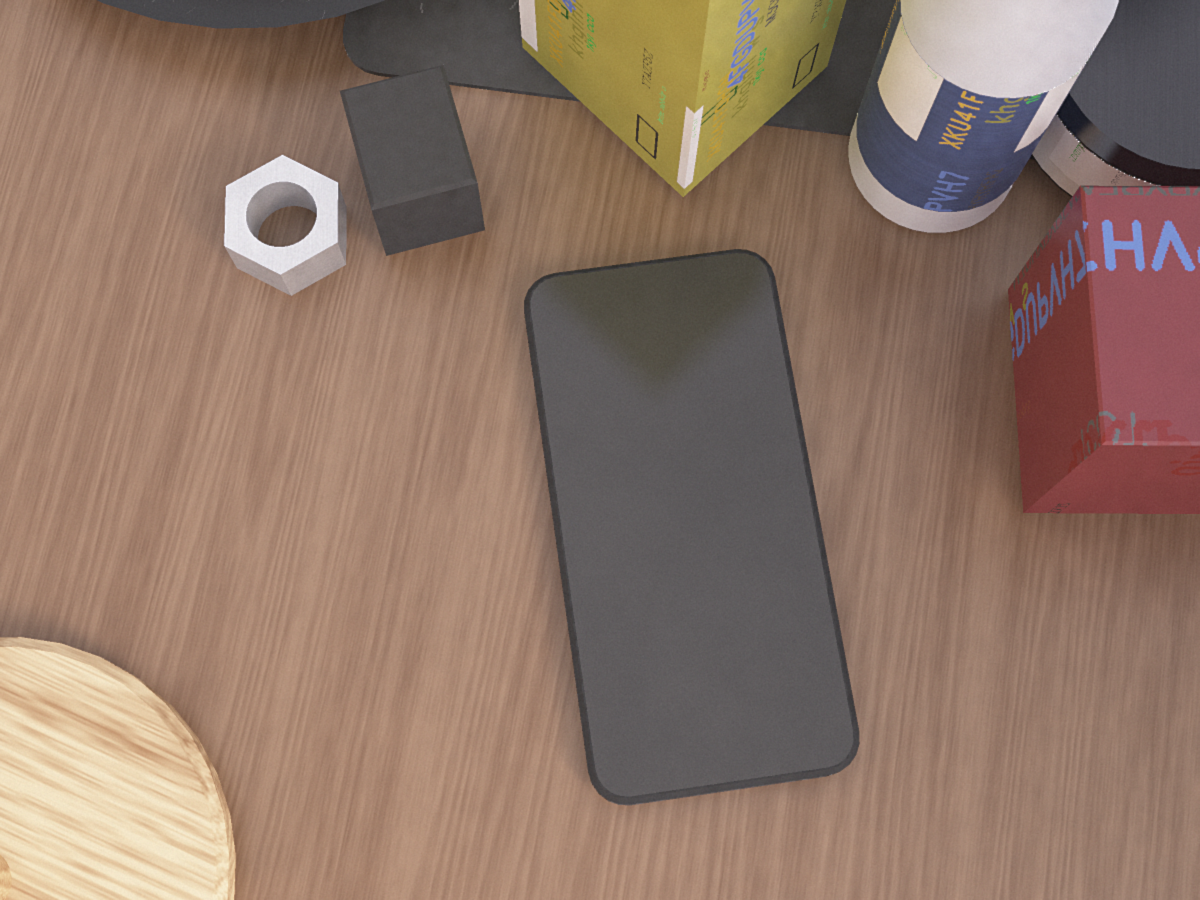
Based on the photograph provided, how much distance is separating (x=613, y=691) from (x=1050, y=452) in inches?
5.23

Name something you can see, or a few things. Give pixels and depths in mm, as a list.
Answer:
- nut (272, 196): 462 mm
- phone (687, 529): 437 mm

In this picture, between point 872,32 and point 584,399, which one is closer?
point 584,399

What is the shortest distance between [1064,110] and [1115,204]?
0.196 ft

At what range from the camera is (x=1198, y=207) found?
39.4cm

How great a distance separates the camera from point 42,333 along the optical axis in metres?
0.460

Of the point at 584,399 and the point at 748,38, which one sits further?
the point at 584,399

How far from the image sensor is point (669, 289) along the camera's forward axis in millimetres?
456

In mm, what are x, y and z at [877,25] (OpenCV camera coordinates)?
(85, -130, 486)

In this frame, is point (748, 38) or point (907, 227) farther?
point (907, 227)

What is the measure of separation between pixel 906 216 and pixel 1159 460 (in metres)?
0.111

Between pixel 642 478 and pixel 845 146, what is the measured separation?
12.3 centimetres

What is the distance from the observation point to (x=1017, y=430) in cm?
45.4

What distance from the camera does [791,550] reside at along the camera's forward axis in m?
0.436

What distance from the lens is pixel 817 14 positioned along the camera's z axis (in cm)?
43.5

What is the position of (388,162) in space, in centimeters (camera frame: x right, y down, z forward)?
(-5.8, -7.9, 43.7)

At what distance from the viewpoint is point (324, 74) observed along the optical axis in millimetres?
483

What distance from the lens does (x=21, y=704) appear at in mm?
418
